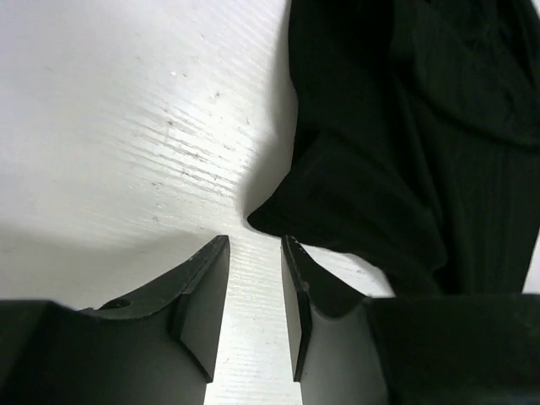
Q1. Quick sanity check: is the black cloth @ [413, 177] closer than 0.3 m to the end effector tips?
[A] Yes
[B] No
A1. A

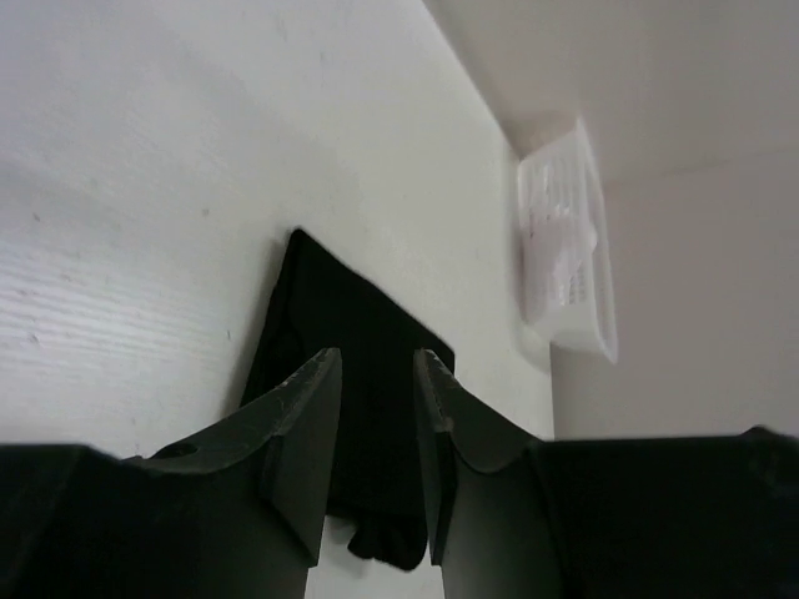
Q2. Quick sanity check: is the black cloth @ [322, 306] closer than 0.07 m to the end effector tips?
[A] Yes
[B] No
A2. B

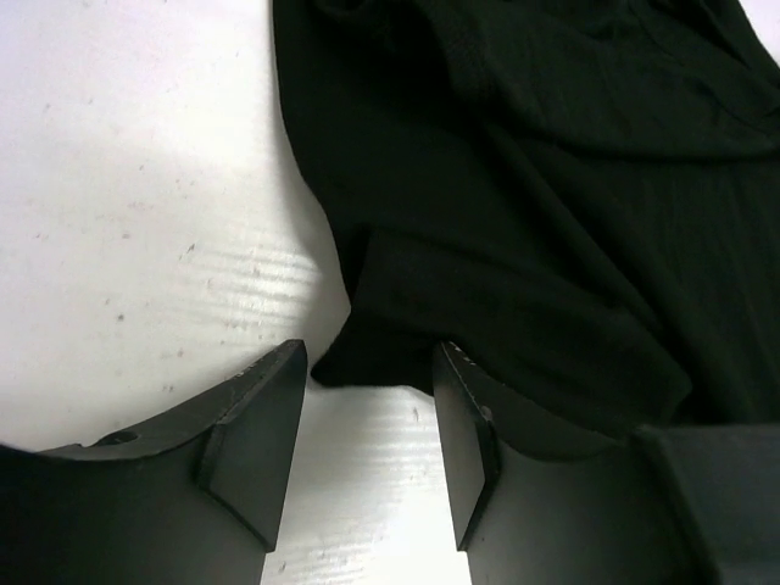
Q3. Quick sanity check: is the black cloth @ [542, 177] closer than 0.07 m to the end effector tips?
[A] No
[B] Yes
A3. A

